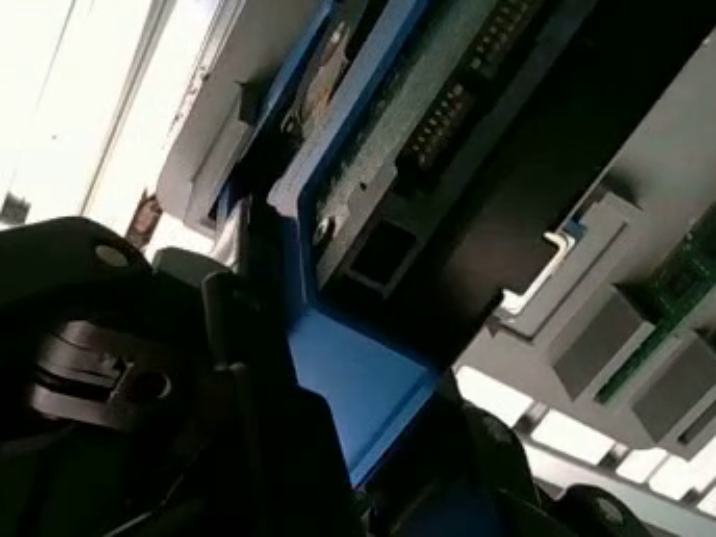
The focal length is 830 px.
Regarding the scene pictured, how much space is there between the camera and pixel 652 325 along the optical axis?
267 mm

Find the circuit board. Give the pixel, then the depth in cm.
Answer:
[467, 48], 11.0 cm

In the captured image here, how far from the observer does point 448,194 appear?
107 millimetres

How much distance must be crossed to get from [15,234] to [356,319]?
0.151 feet

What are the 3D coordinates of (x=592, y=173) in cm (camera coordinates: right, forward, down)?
(2.7, 10.4, -1.1)

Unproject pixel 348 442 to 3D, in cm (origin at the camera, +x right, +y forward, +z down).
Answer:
(-0.1, 11.8, 2.5)

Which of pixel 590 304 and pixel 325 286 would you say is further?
pixel 590 304

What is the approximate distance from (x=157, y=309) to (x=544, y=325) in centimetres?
19.0

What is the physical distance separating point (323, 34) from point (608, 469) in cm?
20.9

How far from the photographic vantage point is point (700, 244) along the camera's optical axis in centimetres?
27.3

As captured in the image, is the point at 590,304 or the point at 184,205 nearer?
the point at 184,205

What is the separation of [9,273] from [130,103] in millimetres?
169

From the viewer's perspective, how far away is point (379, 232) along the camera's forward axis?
0.109m

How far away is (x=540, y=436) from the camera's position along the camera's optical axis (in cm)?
31.9

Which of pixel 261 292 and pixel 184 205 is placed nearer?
pixel 261 292

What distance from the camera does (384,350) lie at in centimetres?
11.0

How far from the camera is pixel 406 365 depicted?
0.112 meters

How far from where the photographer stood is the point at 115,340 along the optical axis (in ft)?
0.336
